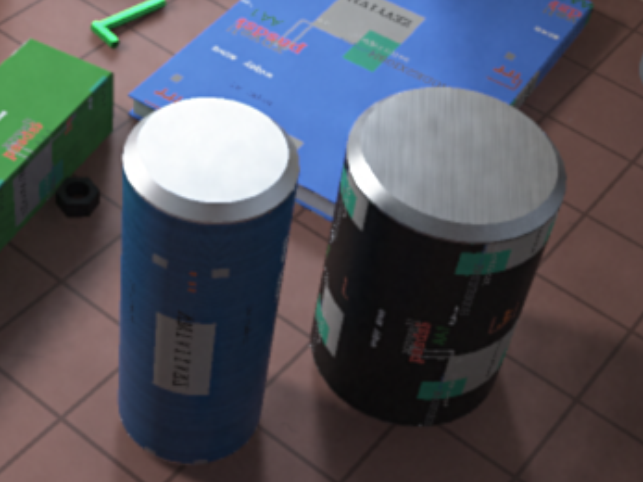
**The spot at 384,303 to the spot at 445,78, how far?
A: 11.2 cm
B: 20.2 cm
C: 6.2 cm**
B

**Between the spot at 445,78 and the can at 432,253, which is at greater depth?
A: the can at 432,253
B: the spot at 445,78**
B

**Is the spot at 62,84 more in the foreground than the spot at 404,208?
A: No
B: Yes**
A

**How far does the camera sit from the spot at 441,410?
A: 33.5 cm
B: 47.0 cm**
B

**Compared with the spot at 384,303, is the spot at 19,121 farther from the camera?
A: Yes
B: No**
A

